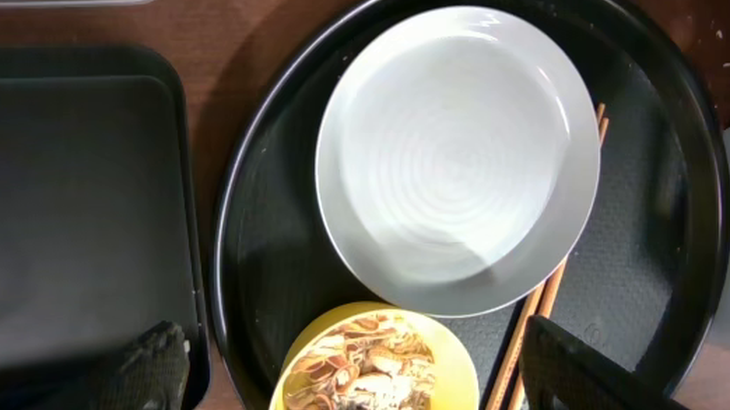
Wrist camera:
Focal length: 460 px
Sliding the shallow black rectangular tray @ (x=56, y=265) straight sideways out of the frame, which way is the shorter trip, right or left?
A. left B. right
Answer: A
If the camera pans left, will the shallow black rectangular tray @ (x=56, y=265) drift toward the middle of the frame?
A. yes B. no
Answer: A
